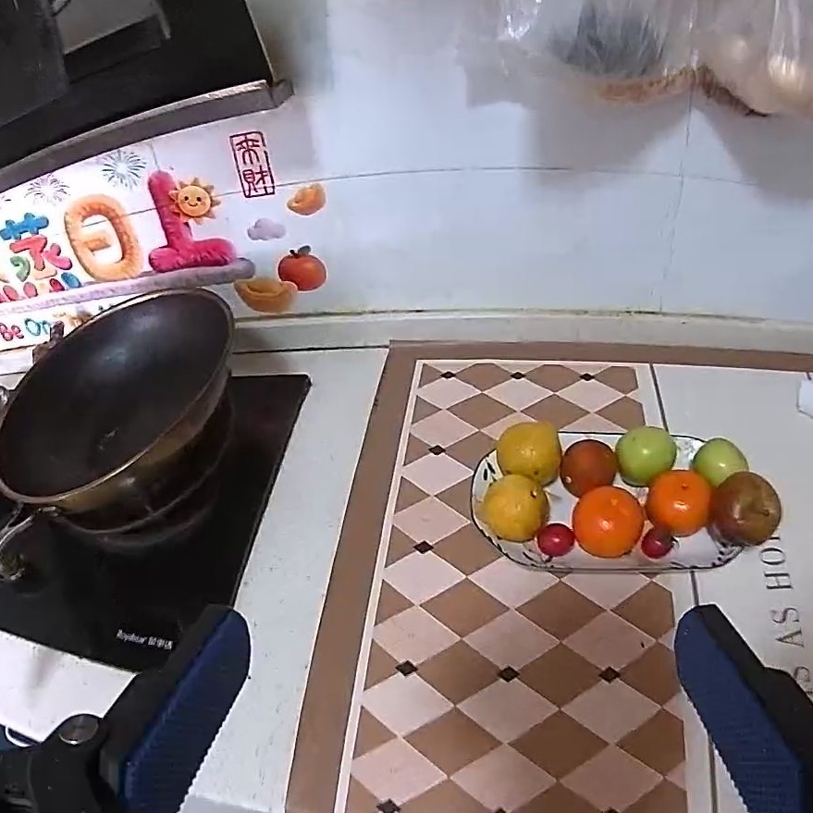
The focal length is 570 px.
What's the distance from my viewpoint to the big orange at (606, 515)?
roughly 18.7 inches

how wide would u say the big orange at (606, 515) is
roughly 2.5 inches

Please give distance of the green apple at (647, 452) from the big orange at (606, 515).
roughly 3.3 inches

